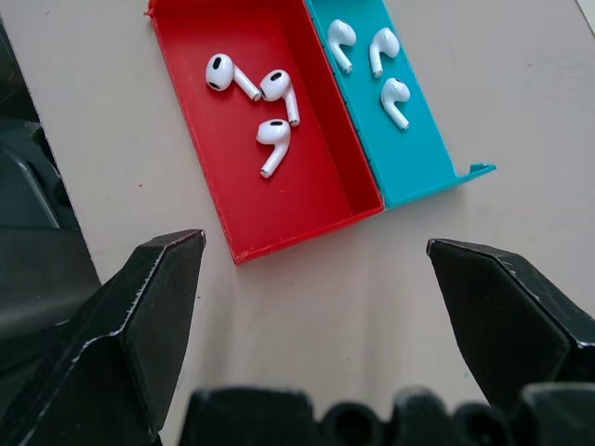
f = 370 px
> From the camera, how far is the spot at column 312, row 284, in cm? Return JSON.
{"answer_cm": 19.2}
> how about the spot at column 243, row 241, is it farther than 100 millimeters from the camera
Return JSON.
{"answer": true}
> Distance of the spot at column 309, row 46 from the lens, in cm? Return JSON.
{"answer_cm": 19.8}
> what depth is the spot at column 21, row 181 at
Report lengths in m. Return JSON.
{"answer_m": 0.767}
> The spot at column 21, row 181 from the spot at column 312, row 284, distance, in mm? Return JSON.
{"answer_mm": 827}
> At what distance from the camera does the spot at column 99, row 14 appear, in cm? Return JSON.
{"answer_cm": 19.5}
